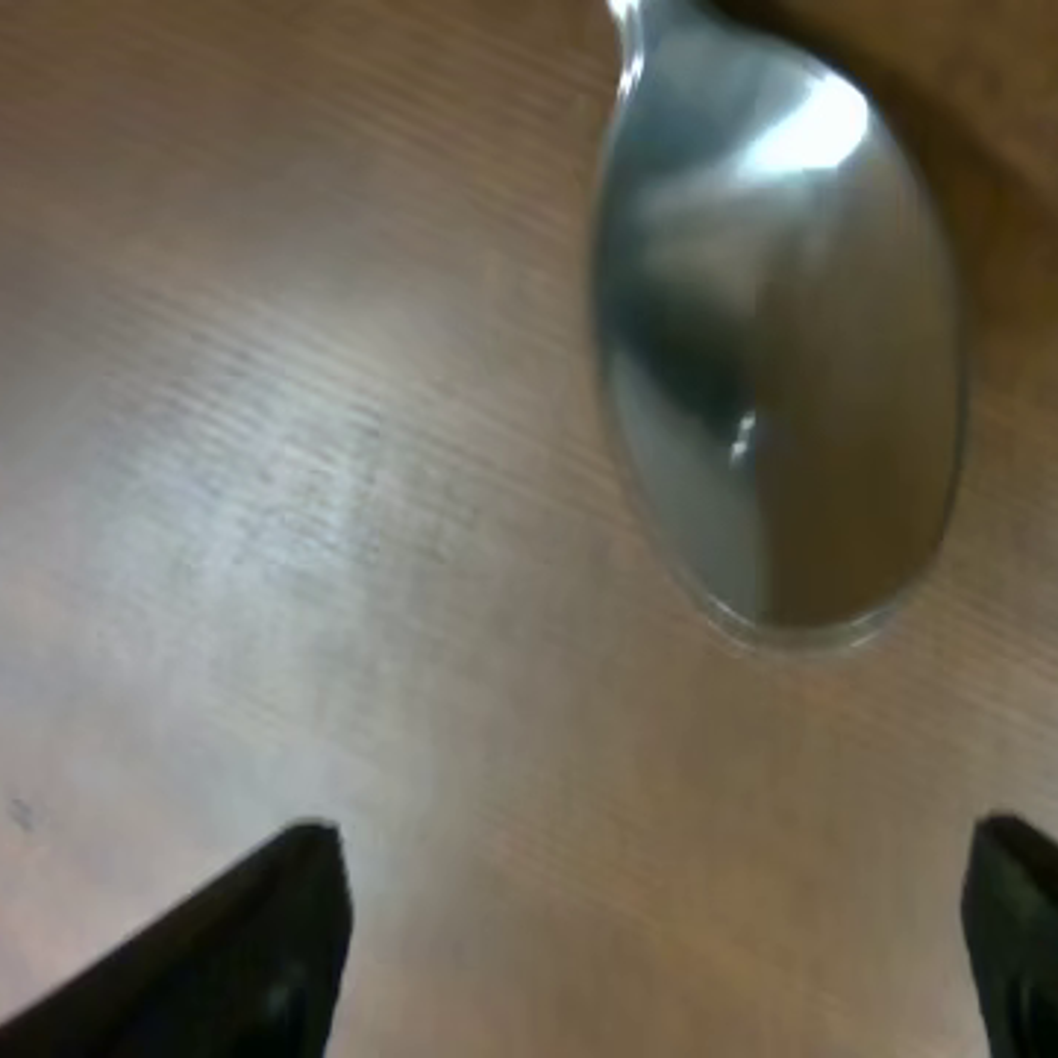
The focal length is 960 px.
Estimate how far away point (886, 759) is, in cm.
12.9
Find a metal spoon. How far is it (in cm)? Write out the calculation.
Location: (774, 274)
Edge pixels: (598, 320), (959, 320)
Apparent size = 959 - 598 = 361 px
Actual size ≈ 4.1 cm
Depth = focal length × actual size / apparent size = 960 × 4.1 / 361 = 10.9 cm
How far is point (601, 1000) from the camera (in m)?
0.16
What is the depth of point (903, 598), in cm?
11.7
